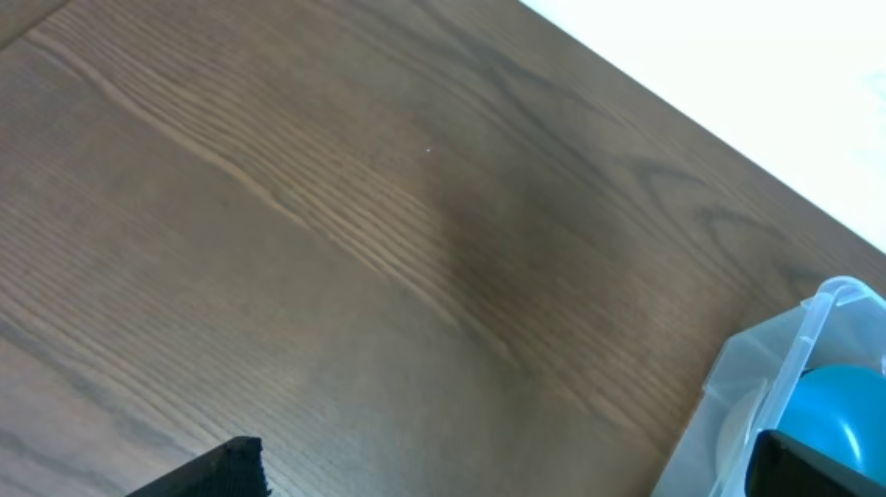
forward reach from the jaw tips to the container at column 844, row 327 - 279 millimetres.
required lateral move for the container at column 844, row 327 - Right.
